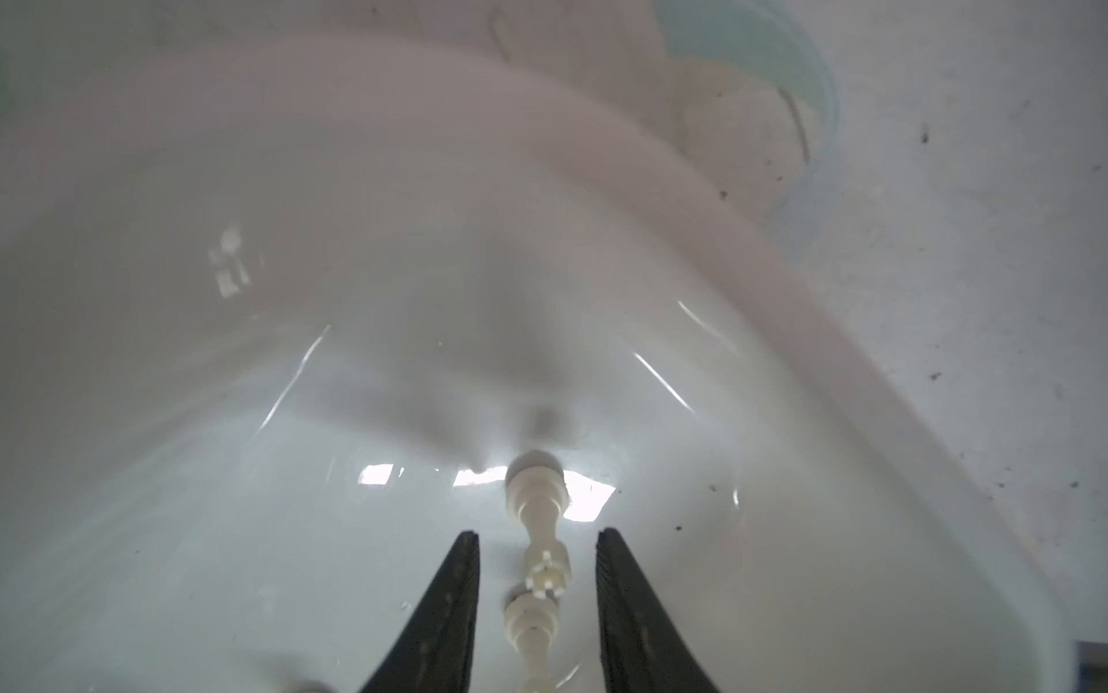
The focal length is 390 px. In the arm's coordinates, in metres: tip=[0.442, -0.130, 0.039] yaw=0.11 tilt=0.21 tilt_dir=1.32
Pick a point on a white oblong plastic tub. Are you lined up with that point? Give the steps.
White oblong plastic tub: pixel (371, 333)
Where the gripper would land: (534, 535)
Gap right in the picture ≈ -0.039 m
Gap up in the picture ≈ 0.049 m
Picture right, in the arm's axes = (cos(yaw), sin(yaw)) = (cos(0.11), sin(0.11)) = (0.994, 0.110)
Picture up, in the arm's axes = (-sin(yaw), cos(yaw)) = (-0.110, 0.994)
Move = gap right × picture right + gap up × picture up = -0.039 × (0.994, 0.110) + 0.049 × (-0.110, 0.994) = (-0.044, 0.044) m
New position = tip + move = (0.442, -0.130) + (-0.044, 0.044) = (0.398, -0.086) m
Length of the move = √((-0.044)² + 0.044²) = 0.062 m
Lined up (within 0.02 m)? 0.062 ≥ 0.02, so no
